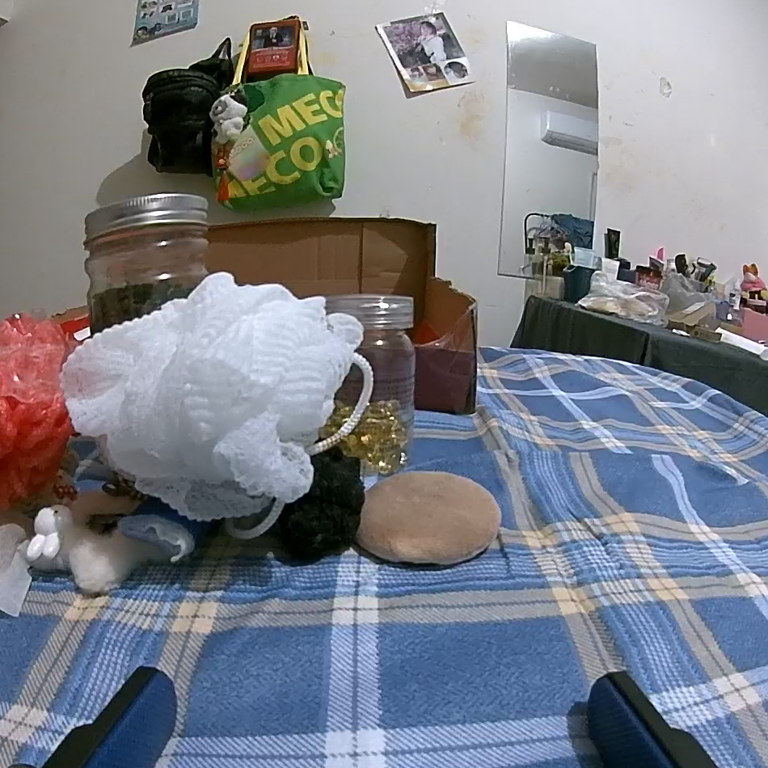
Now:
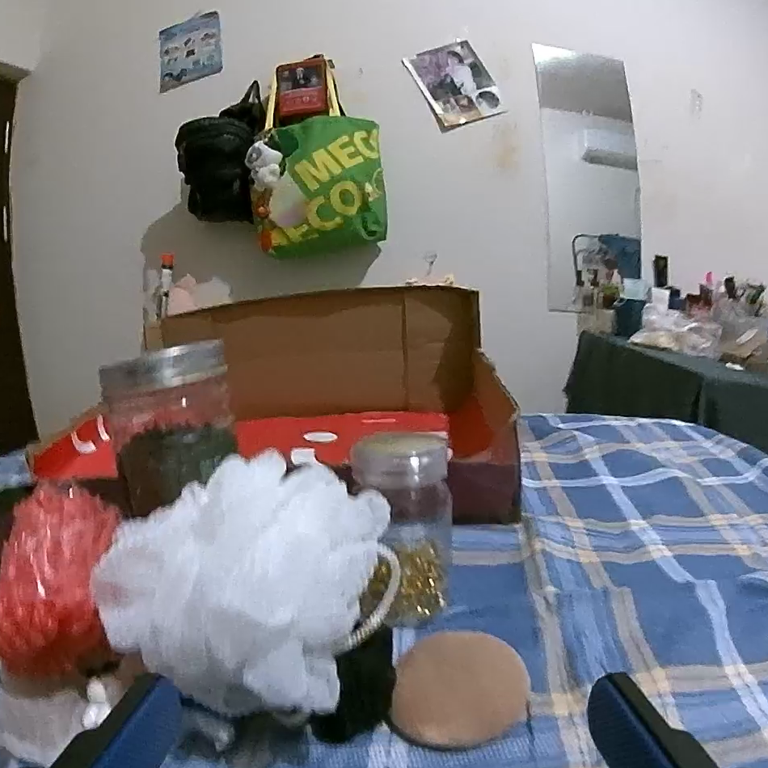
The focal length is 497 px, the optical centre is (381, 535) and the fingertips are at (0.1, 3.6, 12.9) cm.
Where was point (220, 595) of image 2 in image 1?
[202, 355]
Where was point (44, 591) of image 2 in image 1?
[8, 392]
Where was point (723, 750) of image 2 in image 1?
[701, 584]
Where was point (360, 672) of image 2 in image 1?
[329, 480]
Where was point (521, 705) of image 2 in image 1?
[492, 533]
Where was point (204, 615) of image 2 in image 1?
[183, 375]
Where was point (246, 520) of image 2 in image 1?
[231, 303]
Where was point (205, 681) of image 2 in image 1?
[170, 474]
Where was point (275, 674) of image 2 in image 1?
[250, 440]
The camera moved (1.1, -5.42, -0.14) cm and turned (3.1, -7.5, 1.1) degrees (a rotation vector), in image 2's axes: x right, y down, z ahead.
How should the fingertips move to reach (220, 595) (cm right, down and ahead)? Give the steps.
Match in image 1: (202, 355)
Lens distortion: too large to triangulate
Estimated depth ≈ 12.4 cm
Right of the camera ≈ -4.2 cm
Down from the camera ≈ 1.6 cm
From the fingertips = (right, down, depth) - fingertips = (-4.2, 1.6, 12.4) - (0.1, 3.6, 12.9) = (-4.3, -2.0, -0.5) cm
Would closing now pinch that exact spot? no
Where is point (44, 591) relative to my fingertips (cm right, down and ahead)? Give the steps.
Match in image 1: (8, 392)
Lens distortion: too large to triangulate
Estimated depth ≈ 13.9 cm
Right of the camera ≈ -11.4 cm
Down from the camera ≈ 1.9 cm
From the fingertips = (right, down, depth) - fingertips = (-11.4, 1.9, 13.9) - (0.1, 3.6, 12.9) = (-11.5, -1.7, 1.0) cm
Would closing now pinch that exact spot? no
